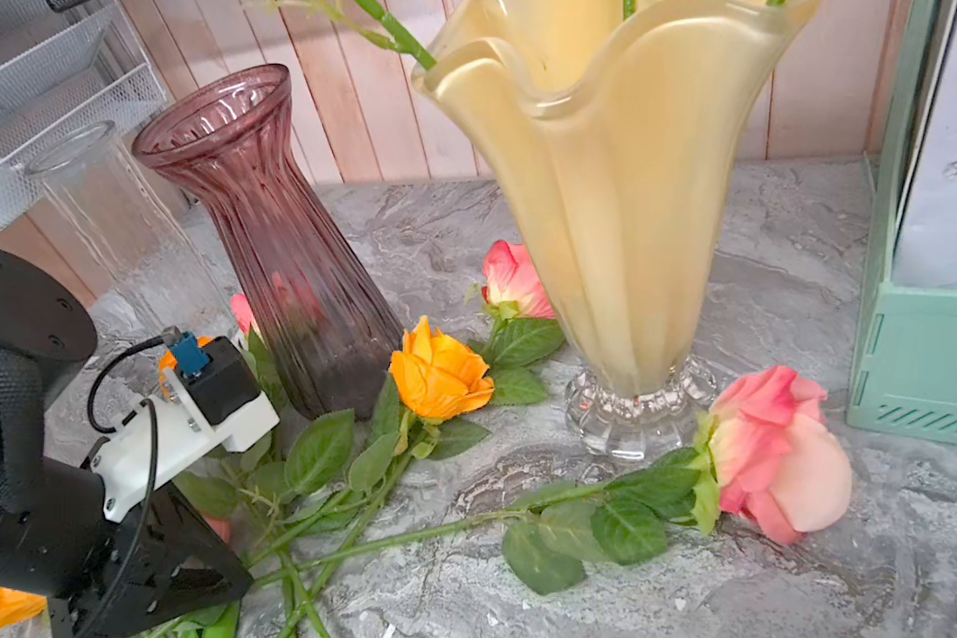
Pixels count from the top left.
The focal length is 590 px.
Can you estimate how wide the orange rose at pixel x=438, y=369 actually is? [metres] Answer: Just about 0.064 m.
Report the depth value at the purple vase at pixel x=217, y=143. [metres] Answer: It's about 0.308 m away.
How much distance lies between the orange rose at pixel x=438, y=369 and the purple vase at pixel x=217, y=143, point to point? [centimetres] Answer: About 17.1 cm.
